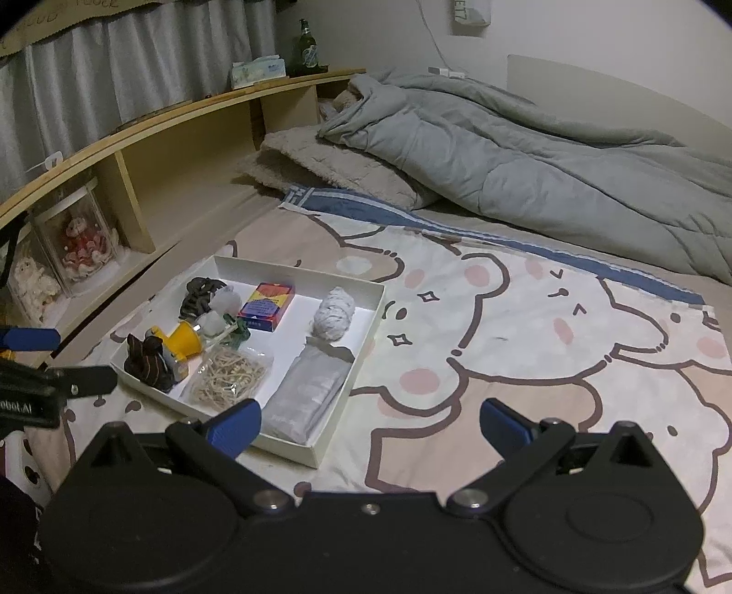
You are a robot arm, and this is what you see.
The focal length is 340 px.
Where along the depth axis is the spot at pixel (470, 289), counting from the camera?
52.0cm.
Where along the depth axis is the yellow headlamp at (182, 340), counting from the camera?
40.2cm.
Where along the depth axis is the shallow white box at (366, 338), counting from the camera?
42.1cm.
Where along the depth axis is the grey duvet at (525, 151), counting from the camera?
71.7cm.
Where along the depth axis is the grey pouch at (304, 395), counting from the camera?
36.9cm.
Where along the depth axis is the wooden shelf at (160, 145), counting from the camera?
75.4cm.
